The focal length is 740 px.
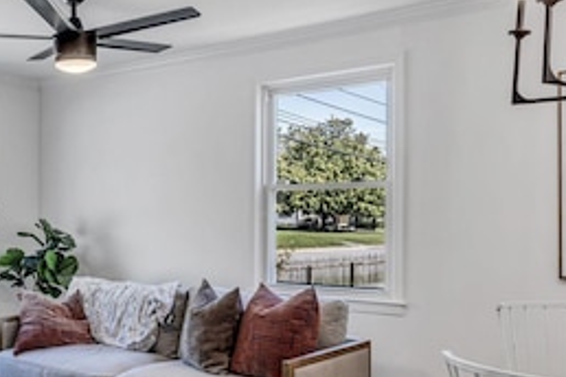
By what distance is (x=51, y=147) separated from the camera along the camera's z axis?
5.76 metres

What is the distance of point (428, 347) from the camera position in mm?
4129

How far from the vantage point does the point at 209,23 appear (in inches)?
170

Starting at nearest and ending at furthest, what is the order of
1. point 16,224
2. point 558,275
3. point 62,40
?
point 62,40, point 558,275, point 16,224

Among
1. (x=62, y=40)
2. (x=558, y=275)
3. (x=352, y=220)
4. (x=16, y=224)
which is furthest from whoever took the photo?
(x=16, y=224)

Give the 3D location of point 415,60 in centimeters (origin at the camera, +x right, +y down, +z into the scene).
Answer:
(69, -70, 423)

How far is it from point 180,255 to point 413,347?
1689 mm

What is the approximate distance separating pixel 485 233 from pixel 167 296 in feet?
5.92

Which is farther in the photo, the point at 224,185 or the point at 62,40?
the point at 224,185

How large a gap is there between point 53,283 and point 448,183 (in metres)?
2.89

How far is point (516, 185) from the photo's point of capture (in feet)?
13.0

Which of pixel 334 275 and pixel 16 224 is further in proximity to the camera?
pixel 16 224

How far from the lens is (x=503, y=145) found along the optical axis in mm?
3983

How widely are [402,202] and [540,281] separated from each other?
0.79 metres

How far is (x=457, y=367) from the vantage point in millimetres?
1751

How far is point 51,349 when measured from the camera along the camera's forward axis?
14.2ft

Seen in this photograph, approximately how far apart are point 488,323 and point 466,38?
1473 millimetres

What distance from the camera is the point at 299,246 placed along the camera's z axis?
15.4 feet

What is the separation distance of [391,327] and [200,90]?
1.98 metres

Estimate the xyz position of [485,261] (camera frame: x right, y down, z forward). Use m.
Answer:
(1.00, 0.38, 4.00)

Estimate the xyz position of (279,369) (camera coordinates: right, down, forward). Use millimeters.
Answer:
(-29, 894, 3666)

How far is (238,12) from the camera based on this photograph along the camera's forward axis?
4.12 meters

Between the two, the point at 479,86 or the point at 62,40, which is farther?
the point at 479,86
